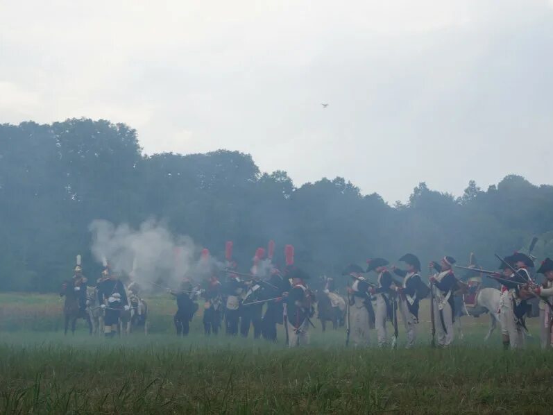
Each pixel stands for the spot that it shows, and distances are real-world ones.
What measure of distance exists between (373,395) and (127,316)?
1691 cm

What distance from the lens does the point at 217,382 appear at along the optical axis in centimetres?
971

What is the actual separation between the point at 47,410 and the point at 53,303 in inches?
971

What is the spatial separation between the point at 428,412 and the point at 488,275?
1082 centimetres

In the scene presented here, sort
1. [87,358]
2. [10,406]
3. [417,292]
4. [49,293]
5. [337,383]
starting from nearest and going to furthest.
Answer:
[10,406], [337,383], [87,358], [417,292], [49,293]

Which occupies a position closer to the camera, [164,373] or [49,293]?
[164,373]

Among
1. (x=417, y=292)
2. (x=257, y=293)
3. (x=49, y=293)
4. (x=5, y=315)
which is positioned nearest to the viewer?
(x=417, y=292)

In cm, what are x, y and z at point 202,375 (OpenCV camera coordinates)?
(-104, 235, 1012)

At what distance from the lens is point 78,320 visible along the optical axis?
32.1 meters

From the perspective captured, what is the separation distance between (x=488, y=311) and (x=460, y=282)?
2.39 m

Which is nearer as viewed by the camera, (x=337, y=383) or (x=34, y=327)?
(x=337, y=383)

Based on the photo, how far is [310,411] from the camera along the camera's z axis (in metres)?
7.94

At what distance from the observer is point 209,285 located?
2571 cm

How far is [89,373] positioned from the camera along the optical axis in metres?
10.5

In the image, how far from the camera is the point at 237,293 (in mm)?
24826

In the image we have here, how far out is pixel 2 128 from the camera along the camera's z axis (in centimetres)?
4722

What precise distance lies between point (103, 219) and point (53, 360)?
34.4 metres

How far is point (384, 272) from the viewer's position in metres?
17.9

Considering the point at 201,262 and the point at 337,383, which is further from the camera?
the point at 201,262

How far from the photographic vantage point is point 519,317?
53.3 feet

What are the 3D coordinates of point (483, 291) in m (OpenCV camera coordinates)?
(6.24, 2.54, 21.57)

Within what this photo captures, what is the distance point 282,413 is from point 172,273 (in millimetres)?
27063

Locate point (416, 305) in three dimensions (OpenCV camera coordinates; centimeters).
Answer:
(343, 241, 1759)
